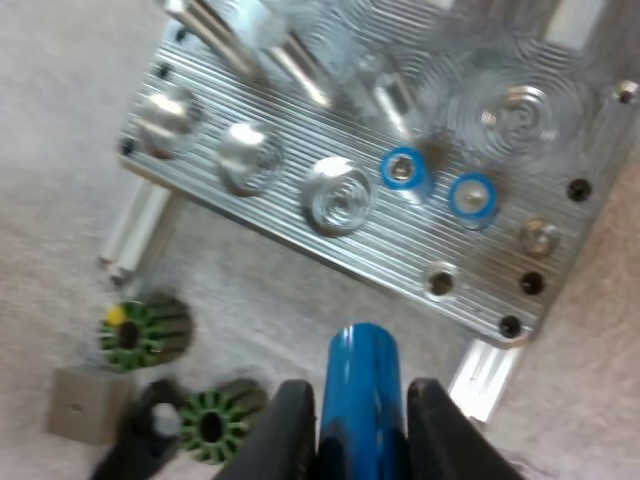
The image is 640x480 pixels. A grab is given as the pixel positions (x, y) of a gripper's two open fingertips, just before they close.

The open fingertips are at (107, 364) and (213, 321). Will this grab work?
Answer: Yes

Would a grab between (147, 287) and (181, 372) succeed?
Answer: Yes

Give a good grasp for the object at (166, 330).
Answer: [[155, 285], [160, 382]]

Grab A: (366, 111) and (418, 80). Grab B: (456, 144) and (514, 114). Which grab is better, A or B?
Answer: A

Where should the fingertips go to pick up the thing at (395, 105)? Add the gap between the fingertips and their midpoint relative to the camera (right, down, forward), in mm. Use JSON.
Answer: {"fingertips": [[377, 131], [405, 62]], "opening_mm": 34, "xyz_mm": [30, -72, 288]}

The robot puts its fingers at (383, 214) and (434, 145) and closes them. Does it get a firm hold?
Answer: Yes

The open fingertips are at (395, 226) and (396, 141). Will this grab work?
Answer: Yes

